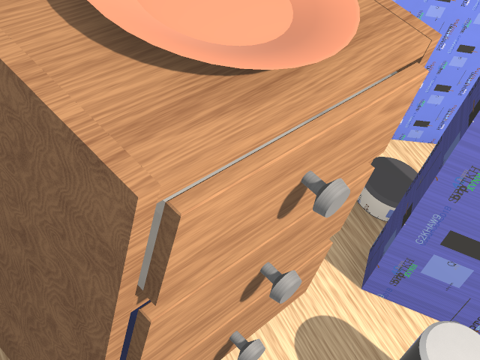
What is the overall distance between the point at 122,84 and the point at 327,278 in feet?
1.403

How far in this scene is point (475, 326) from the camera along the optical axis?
0.720 metres

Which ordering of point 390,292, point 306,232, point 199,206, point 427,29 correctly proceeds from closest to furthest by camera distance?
1. point 199,206
2. point 427,29
3. point 306,232
4. point 390,292

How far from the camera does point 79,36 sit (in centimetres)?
39.1

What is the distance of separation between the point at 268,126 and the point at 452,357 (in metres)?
0.308

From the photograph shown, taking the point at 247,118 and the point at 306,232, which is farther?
the point at 306,232

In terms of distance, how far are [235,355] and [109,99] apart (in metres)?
0.359

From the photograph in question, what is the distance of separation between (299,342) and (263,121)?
1.160 feet

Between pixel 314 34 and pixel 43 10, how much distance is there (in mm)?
167

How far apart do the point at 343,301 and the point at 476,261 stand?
14.4cm

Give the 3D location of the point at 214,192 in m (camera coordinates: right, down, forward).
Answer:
(-0.014, 0.007, 0.356)

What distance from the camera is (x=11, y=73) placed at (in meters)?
0.359

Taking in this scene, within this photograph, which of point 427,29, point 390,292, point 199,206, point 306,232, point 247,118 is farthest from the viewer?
point 390,292

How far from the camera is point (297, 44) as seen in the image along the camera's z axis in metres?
0.420

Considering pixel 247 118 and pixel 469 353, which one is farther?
pixel 469 353

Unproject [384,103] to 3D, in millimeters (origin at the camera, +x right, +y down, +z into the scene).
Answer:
(99, -53, 462)

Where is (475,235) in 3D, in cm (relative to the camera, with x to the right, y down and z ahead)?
(22.3, 5.2, 63.7)

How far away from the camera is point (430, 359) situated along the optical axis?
560 millimetres

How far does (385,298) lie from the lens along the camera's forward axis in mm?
733

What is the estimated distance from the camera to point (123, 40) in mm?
398

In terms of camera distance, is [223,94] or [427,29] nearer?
[223,94]

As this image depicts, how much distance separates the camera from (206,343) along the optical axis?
1.779 ft

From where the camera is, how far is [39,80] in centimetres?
35.7
